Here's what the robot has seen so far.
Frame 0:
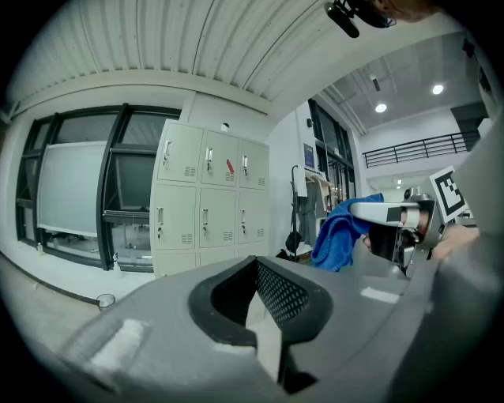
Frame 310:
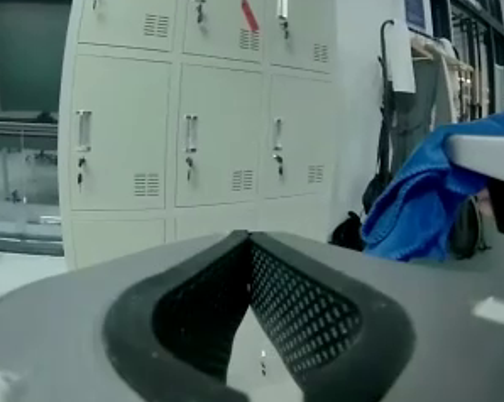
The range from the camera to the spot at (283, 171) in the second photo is 0.85 m.
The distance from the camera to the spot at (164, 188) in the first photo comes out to 0.65 m.
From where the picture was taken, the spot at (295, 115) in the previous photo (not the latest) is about 1.97 m away.
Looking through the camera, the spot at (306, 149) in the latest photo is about 0.87 m away.
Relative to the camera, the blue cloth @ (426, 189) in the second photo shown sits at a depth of 0.19 m.
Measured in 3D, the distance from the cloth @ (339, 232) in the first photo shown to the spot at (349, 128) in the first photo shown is 6.47 m.
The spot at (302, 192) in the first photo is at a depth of 1.48 m.
